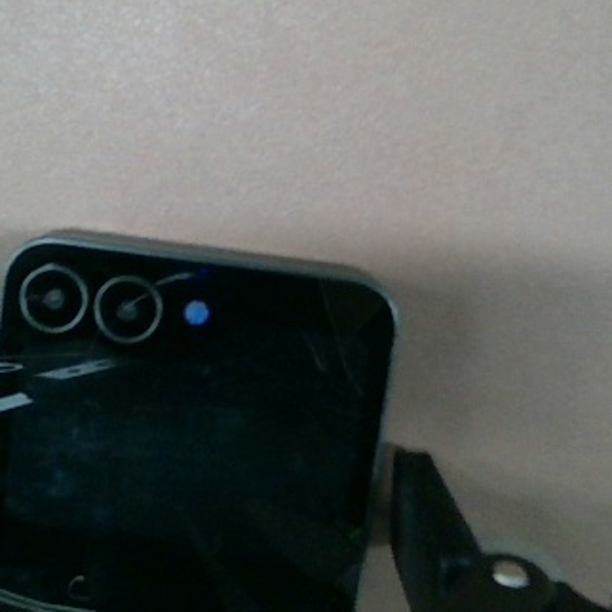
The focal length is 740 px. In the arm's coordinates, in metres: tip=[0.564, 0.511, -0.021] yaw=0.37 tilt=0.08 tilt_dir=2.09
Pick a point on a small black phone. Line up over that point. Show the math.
Small black phone: pixel (179, 459)
Where the gripper would land: (192, 472)
Gap right in the image: about 0.000 m
Gap up in the image: about 0.015 m
Image right, in the arm's axes = (cos(yaw), sin(yaw)) = (cos(0.37), sin(0.37)) = (0.932, 0.362)
Image up, in the arm's axes = (-sin(yaw), cos(yaw)) = (-0.362, 0.932)
Move = gap right * image right + gap up * image up = 0.000 * (0.932, 0.362) + 0.015 * (-0.362, 0.932) = (-0.005, 0.014) m
Goal = tip + move = (0.564, 0.511) + (-0.005, 0.014) = (0.559, 0.525) m
Length of the move = sqrt((-0.005)^2 + 0.014^2) = 0.015 m
Lined up before the move (within 0.02 m)? 0.015 < 0.02, so yes
